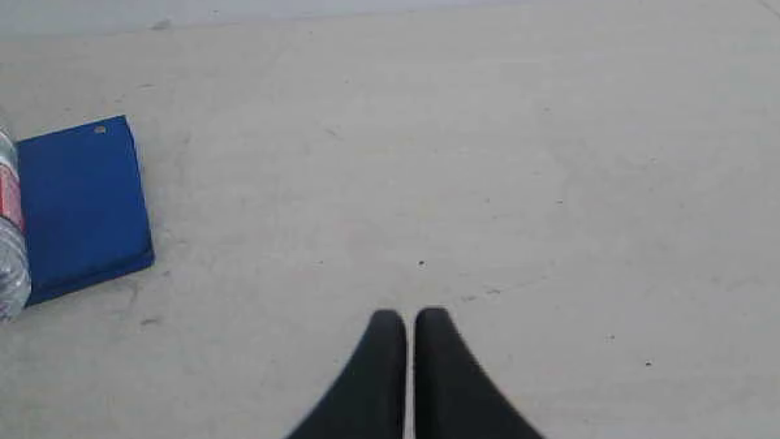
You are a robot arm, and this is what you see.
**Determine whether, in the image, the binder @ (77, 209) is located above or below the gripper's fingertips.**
above

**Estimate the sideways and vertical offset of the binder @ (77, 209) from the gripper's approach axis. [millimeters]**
209 millimeters to the left, 87 millimeters down

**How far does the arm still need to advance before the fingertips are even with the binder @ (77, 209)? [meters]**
0.278 meters

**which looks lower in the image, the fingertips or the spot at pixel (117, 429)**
the spot at pixel (117, 429)

